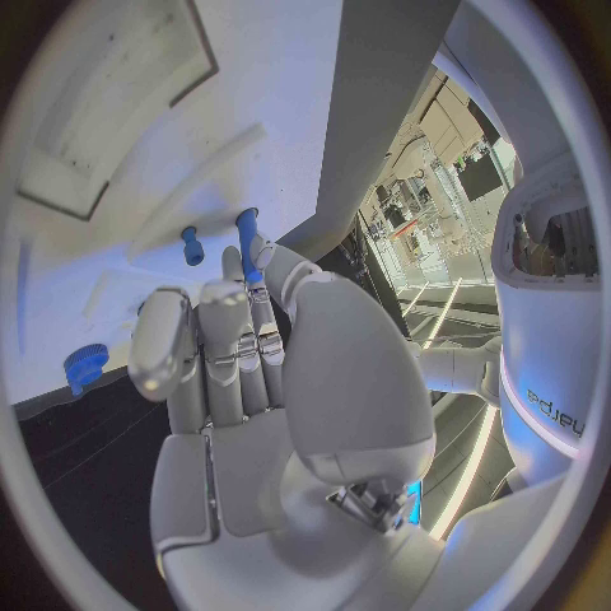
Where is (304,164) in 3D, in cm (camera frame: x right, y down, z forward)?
(0.5, -9.8, 13.1)

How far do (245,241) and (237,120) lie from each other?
7.1cm

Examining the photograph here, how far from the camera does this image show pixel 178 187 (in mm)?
73

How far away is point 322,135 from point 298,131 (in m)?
0.028

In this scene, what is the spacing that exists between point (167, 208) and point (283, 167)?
8.7cm

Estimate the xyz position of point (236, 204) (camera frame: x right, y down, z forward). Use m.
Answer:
(-0.049, -0.062, 0.119)

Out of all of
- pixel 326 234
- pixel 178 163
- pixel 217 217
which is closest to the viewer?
pixel 178 163

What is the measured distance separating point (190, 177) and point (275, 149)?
2.28 inches

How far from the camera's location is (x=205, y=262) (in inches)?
6.09

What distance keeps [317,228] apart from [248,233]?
0.213m

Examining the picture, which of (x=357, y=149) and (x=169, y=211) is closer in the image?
(x=169, y=211)

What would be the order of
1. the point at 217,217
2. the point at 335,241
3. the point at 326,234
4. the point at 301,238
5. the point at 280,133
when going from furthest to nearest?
the point at 335,241 → the point at 326,234 → the point at 301,238 → the point at 217,217 → the point at 280,133

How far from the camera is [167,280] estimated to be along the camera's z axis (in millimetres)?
132

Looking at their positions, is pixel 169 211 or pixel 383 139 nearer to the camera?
pixel 169 211

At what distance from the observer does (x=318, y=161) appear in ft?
0.453

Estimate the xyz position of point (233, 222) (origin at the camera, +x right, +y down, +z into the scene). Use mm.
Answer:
(-56, -57, 135)

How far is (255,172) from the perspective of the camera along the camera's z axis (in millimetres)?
105

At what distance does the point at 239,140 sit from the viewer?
76 mm

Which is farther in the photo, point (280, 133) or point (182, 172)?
point (280, 133)

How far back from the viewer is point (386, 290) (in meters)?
1.330

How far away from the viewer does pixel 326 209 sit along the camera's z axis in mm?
254

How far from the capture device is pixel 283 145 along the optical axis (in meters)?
0.099

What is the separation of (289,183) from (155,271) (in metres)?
0.132
